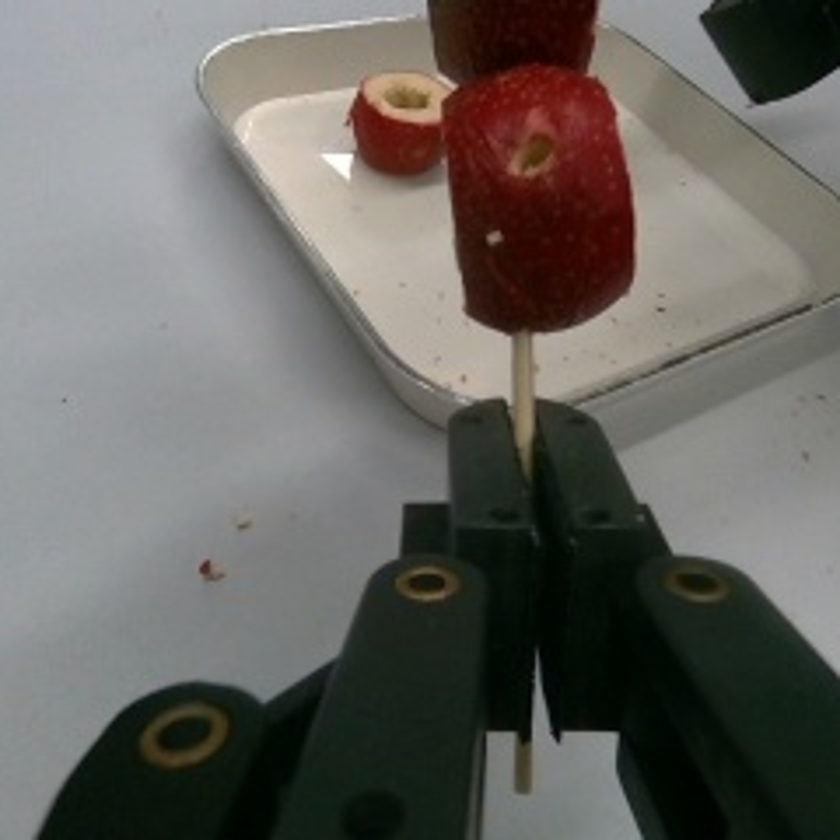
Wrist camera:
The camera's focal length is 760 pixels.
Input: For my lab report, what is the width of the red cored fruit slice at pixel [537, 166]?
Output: 1.9 cm
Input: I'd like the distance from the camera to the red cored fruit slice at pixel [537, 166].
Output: 7.8 cm
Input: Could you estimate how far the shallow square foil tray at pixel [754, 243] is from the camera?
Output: 22.2 cm
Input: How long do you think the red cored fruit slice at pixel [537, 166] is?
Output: 2.8 cm
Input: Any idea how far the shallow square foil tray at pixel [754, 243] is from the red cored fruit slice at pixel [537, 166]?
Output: 16.8 cm
